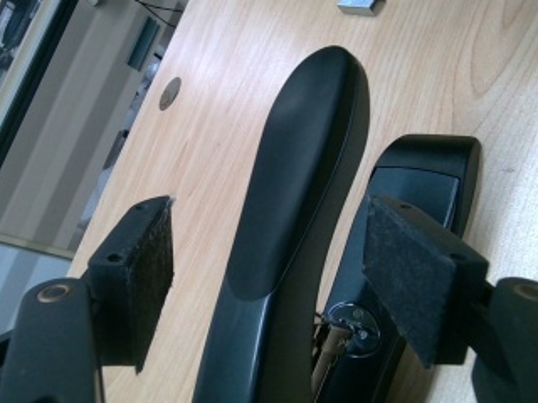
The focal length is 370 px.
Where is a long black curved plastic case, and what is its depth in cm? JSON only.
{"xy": [254, 366], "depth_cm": 11.7}
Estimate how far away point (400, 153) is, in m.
0.193
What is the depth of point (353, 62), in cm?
12.2
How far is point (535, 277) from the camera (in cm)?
14.6
